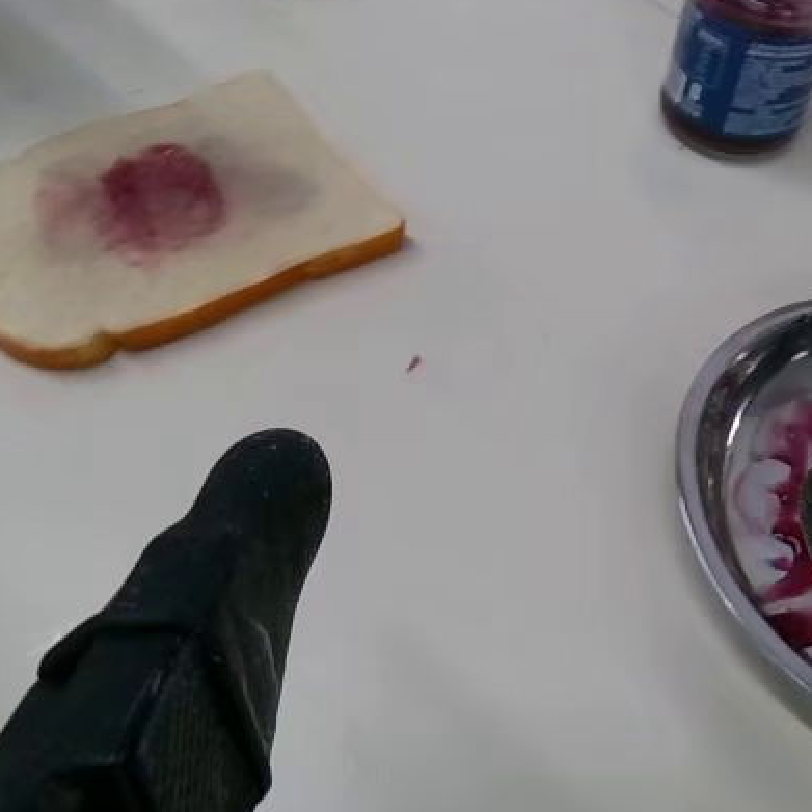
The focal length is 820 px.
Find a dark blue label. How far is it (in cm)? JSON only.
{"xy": [738, 82], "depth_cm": 29.1}
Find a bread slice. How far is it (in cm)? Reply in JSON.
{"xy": [144, 225], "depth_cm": 27.2}
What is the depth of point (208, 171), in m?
0.287
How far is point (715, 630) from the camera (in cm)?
21.1
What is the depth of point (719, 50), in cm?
28.5
